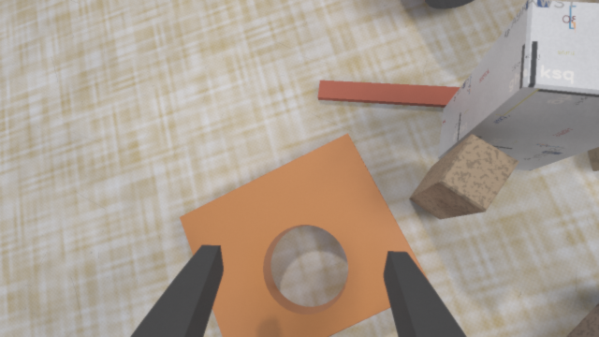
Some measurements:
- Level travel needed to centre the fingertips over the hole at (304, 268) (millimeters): 7 millimetres
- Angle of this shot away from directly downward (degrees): 15°
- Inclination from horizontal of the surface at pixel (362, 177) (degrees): 0°
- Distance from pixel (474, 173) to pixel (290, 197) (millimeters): 82 millimetres
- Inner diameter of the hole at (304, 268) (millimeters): 41 millimetres
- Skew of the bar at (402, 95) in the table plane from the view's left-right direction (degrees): 7°
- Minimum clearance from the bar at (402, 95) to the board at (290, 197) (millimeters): 24 millimetres
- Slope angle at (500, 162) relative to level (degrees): 0°
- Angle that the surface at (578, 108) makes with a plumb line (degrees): 0°
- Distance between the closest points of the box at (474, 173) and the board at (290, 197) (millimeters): 14 millimetres
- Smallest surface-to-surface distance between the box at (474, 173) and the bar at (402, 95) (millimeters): 33 millimetres
